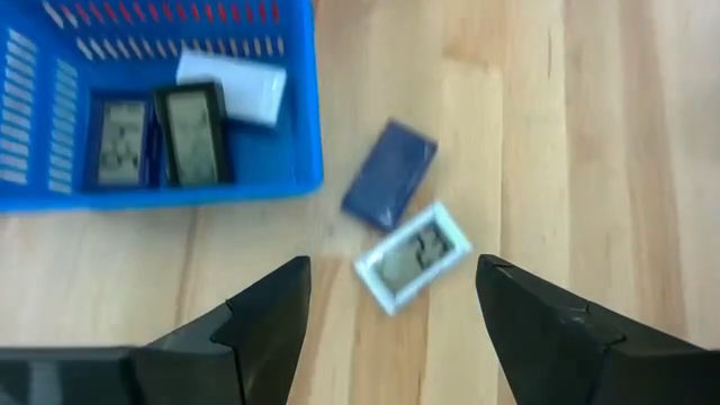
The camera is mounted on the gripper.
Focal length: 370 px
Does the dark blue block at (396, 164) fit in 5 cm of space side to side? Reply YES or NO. YES
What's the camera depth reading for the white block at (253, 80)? 21.5 cm
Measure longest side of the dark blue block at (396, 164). 6.2 cm
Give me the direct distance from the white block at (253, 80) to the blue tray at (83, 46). 9.8 cm
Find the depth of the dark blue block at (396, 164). 21.5 cm
